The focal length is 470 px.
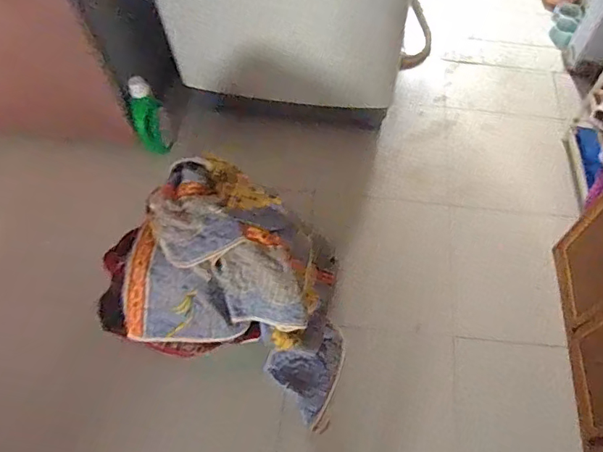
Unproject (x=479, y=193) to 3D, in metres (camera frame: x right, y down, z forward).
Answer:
(0.687, -0.125, 1.747)

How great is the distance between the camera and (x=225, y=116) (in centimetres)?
204.0

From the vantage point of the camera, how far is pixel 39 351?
1.974 meters

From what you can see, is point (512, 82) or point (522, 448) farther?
point (512, 82)

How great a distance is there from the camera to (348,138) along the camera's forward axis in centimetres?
201.9

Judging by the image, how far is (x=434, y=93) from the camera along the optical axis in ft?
6.908

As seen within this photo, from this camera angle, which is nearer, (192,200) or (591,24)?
(192,200)

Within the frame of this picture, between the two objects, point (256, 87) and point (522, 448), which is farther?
point (256, 87)

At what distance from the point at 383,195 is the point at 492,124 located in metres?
0.574

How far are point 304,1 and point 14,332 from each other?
171.5cm

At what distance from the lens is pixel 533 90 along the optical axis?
77.79 inches

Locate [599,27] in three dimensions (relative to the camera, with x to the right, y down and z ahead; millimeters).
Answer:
(1289, -865, 1899)

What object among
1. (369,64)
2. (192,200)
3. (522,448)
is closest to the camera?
(192,200)

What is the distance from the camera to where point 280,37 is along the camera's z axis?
1875 millimetres

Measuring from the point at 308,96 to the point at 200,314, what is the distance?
1127 mm

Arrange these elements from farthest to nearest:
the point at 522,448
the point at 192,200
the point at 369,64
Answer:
the point at 369,64
the point at 522,448
the point at 192,200

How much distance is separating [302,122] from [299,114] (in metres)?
0.036

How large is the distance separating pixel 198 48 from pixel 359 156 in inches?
29.88

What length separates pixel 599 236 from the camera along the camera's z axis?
1.295m

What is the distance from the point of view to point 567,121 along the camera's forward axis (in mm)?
1870

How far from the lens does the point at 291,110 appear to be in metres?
2.034

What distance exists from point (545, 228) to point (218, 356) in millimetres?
1214

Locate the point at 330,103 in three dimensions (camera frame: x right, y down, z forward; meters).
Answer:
(0.129, -0.524, 1.995)
